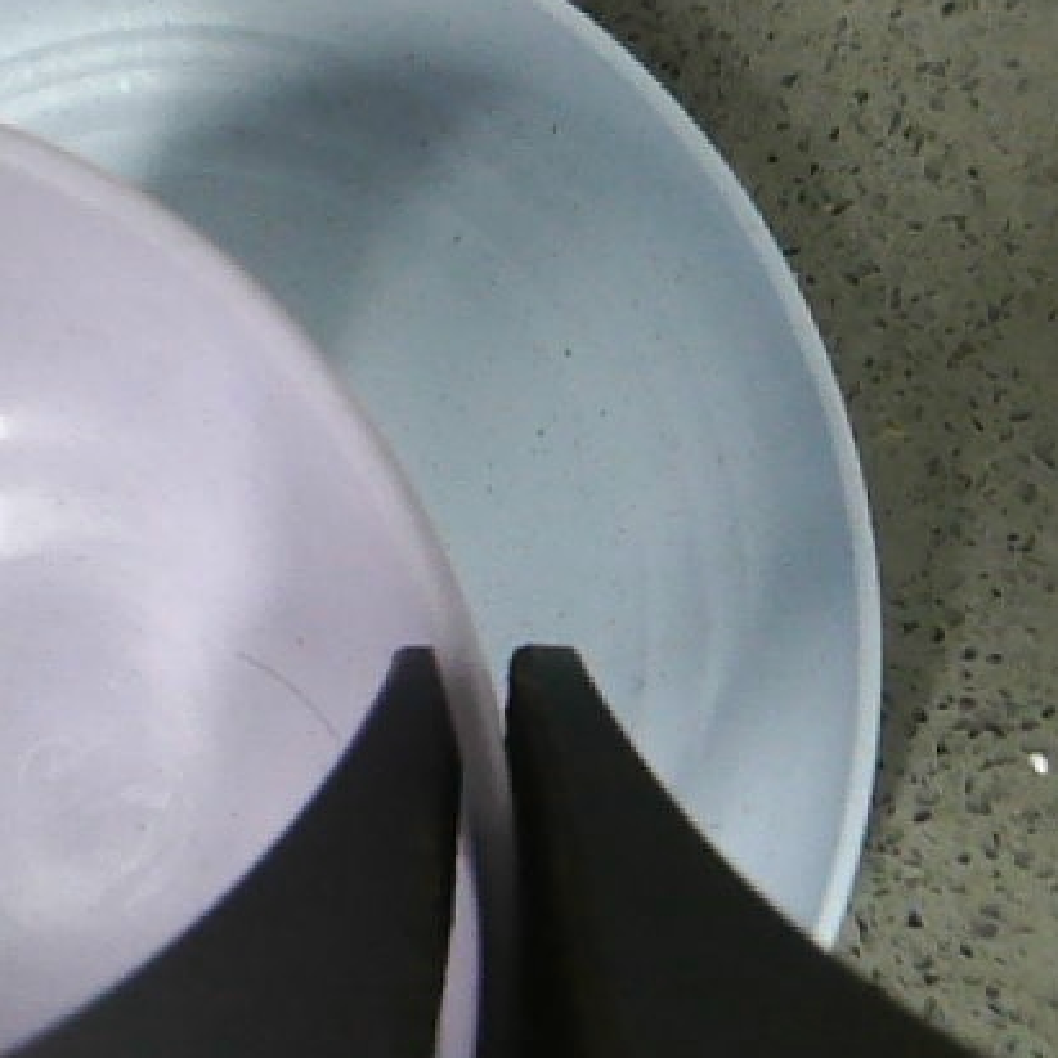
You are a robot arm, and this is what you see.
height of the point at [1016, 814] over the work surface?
roughly 0.000 metres
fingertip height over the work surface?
roughly 0.080 metres
